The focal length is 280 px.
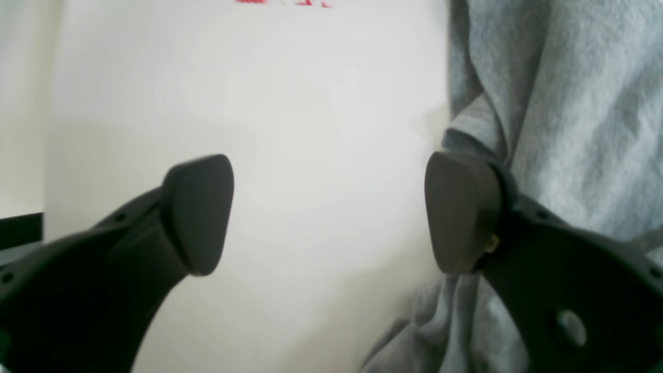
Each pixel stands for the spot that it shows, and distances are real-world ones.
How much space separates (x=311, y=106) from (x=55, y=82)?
9.83 inches

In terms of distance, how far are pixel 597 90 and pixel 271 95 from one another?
0.713 ft

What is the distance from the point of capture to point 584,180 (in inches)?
6.93

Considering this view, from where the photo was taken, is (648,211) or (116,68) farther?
(116,68)

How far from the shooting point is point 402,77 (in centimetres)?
20.5

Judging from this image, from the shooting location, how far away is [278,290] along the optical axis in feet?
0.73

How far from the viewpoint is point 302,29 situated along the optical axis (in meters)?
0.22

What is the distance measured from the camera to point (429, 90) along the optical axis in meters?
0.20

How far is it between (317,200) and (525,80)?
165 millimetres

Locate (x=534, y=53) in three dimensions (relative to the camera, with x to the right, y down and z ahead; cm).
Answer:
(13.0, -9.0, 18.4)

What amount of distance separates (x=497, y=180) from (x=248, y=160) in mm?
190

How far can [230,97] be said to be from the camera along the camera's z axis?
228mm

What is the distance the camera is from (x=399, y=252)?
0.20 metres

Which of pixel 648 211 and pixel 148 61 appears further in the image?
pixel 148 61

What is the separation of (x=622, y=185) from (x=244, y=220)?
0.26 metres

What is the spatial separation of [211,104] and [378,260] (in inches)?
7.18

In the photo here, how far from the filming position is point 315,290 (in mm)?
217

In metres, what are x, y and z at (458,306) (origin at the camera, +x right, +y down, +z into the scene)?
(0.078, 0.075, 0.180)

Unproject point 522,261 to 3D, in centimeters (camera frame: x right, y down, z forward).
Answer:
(4.6, 1.8, 6.9)

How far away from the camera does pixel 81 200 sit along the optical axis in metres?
0.25
